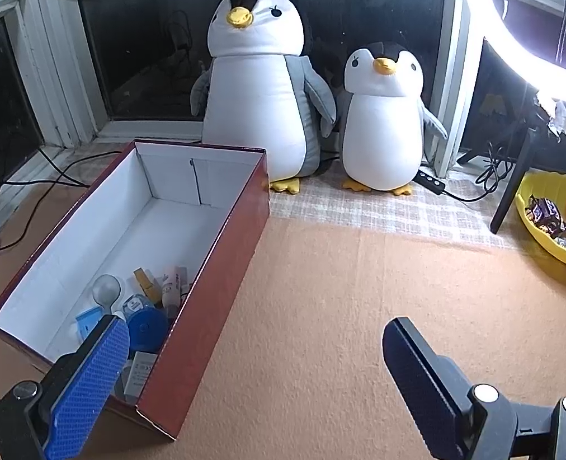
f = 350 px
The surface at (236, 338) has a depth from the camera of 0.341 meters.
The 3D distance between the surface at (474, 76) and the yellow fruit dish at pixel (533, 228) comes to 0.230 meters.
The segment joining the surface at (122, 270) and the surface at (197, 177) has a length of 0.160 meters.
The surface at (197, 177) is at a depth of 0.453 meters.
The range from the camera to the surface at (474, 76) is 0.412 meters.
The depth at the surface at (453, 41) is 0.395 meters.
The distance between the lens and the yellow fruit dish at pixel (533, 228) is 0.392 meters.
